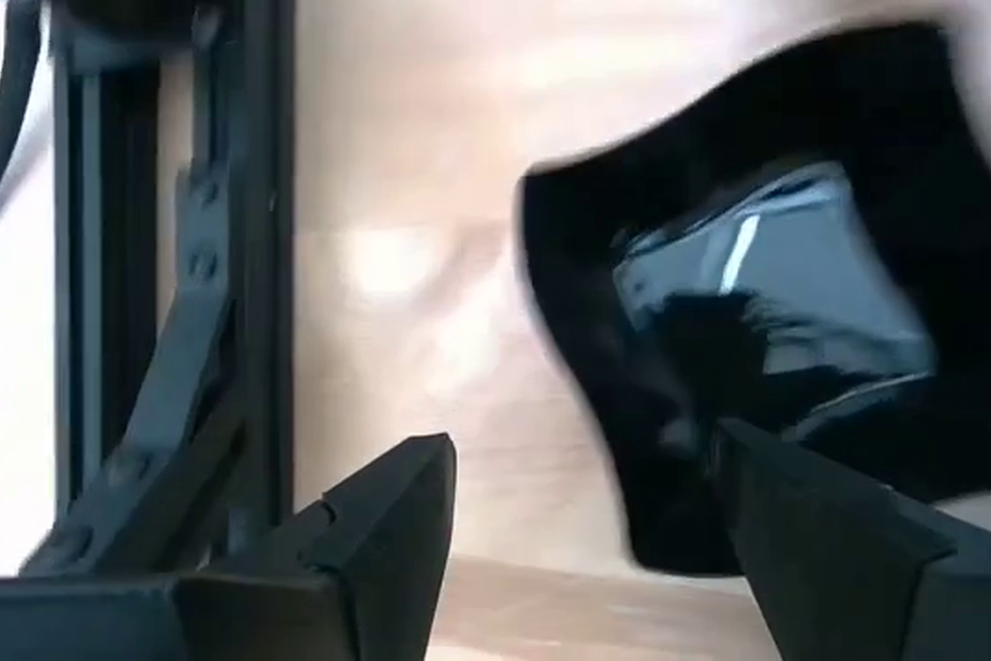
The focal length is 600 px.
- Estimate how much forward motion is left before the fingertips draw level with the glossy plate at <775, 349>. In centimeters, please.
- 3.4 centimeters.
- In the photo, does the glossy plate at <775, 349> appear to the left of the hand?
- No.
